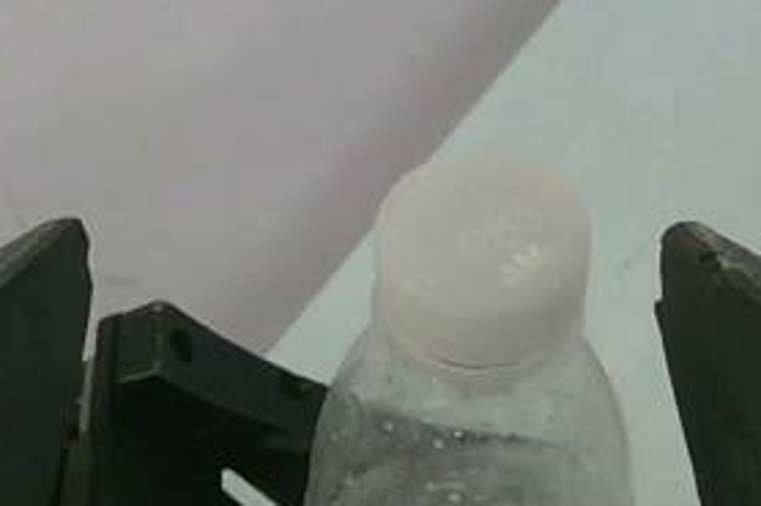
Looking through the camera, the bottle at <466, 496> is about 19.1 cm away.
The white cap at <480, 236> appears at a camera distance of 15.8 cm.
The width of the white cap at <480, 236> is 3.1 cm.
